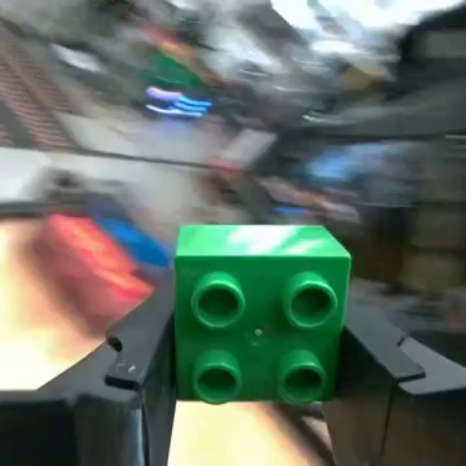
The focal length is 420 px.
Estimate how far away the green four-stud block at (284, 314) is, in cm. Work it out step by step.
Real size ≈ 3.2 cm
Edge pixels: (175, 314), (344, 314)
Size in pixels = 344 - 175 = 169 px
Depth = focal length * real size / size in pixels = 420 * 3.2 / 169 = 8.0 cm
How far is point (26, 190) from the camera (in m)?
2.184
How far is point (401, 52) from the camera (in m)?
0.188
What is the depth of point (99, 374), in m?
0.063
